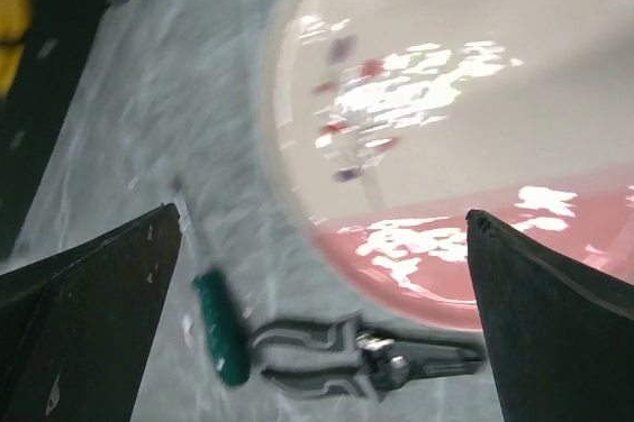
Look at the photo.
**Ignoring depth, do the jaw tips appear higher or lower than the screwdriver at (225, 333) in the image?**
higher

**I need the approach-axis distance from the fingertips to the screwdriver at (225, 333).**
about 0.047 m

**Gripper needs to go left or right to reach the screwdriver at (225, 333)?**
left

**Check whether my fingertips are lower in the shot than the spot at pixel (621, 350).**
no

